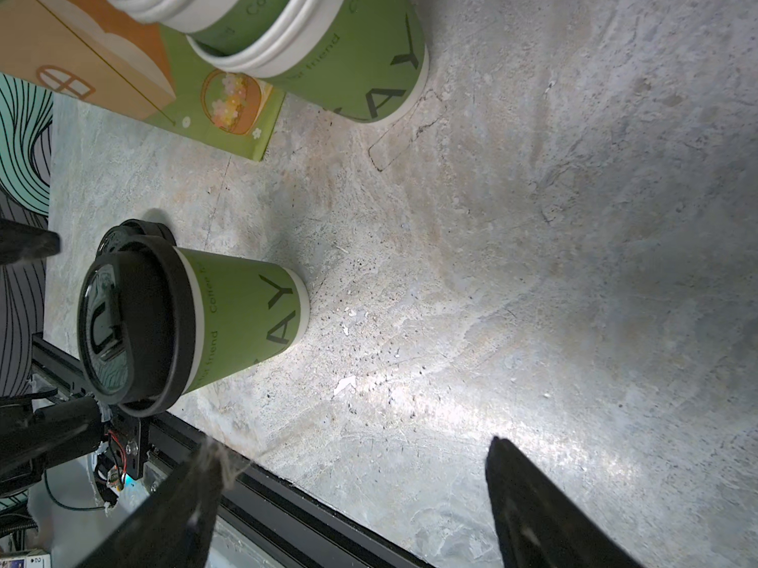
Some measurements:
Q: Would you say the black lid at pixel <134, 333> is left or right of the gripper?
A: Left, no doubt.
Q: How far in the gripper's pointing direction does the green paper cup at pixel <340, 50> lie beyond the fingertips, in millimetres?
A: Roughly 104 mm.
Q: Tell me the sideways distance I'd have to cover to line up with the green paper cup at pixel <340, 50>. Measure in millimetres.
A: That's 5 mm to the left.
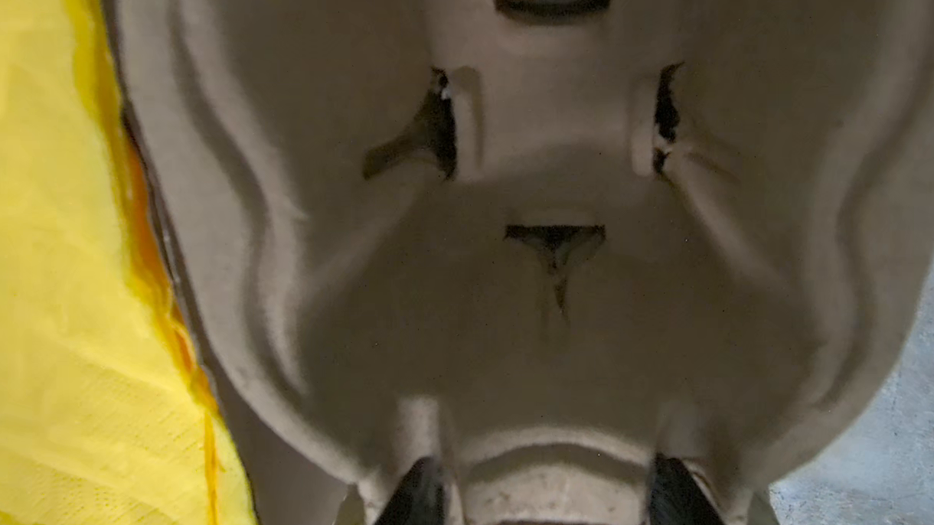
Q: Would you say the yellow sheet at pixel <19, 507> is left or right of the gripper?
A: Left, no doubt.
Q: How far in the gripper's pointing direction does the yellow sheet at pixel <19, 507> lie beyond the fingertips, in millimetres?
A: Roughly 26 mm.
